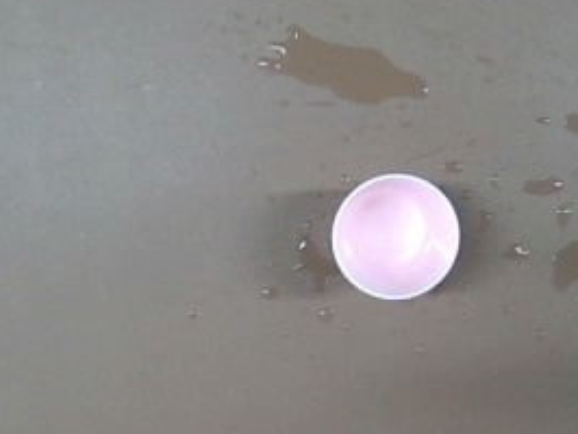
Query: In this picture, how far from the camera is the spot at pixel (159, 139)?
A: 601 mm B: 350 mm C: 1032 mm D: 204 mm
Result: A
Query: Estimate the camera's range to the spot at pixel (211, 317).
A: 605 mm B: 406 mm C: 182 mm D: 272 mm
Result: A
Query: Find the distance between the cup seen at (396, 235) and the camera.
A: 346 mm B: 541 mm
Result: B
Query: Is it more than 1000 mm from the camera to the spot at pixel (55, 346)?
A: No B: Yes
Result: A
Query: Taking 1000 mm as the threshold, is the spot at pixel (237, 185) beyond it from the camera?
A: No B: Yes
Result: A
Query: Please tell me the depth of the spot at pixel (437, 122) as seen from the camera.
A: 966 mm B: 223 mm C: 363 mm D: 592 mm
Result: D
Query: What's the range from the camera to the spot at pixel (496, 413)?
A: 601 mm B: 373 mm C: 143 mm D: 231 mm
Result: A
